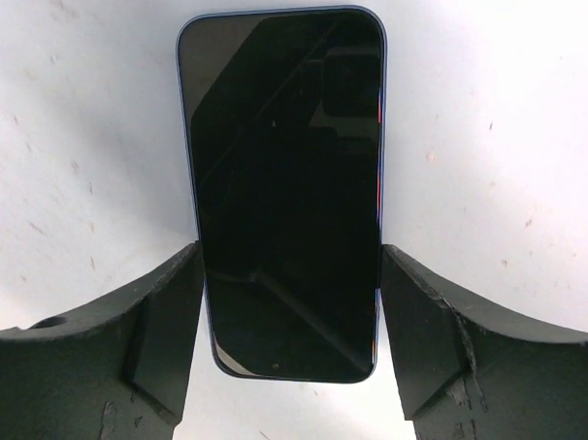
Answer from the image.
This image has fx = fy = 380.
The axial distance from the jaws to the phone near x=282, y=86 is 35 millimeters.
To be in line with the phone, the fingertips should slide 4 millimeters to the left.
